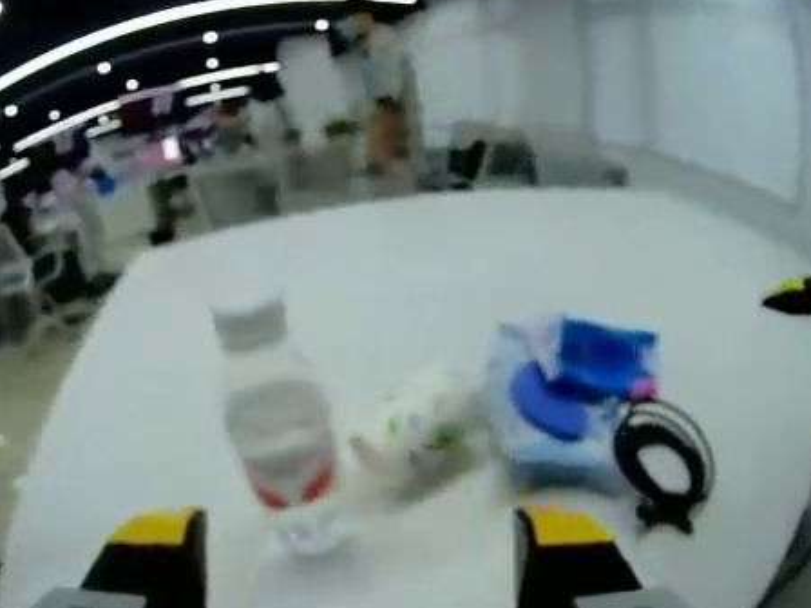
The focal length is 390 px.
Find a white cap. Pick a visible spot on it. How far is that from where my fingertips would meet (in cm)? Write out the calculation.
Where the fingertips would meet: at (351, 503), depth ≈ 12.4 cm
White cap: at (250, 324), depth ≈ 15.1 cm
Ahead = object depth - fingertip depth = 15.1 - 12.4 = 2.7 cm
Right of the fingertips ≈ -4.1 cm
Down from the fingertips ≈ -6.3 cm
Distance = sqrt(ahead^2 + right^2 + down^2) = sqrt(2.7^2 + (-4.1)^2 + (-6.3)^2) = 8.0 cm
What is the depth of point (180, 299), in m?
0.613
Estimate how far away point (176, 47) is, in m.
3.609
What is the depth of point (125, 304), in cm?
63.2
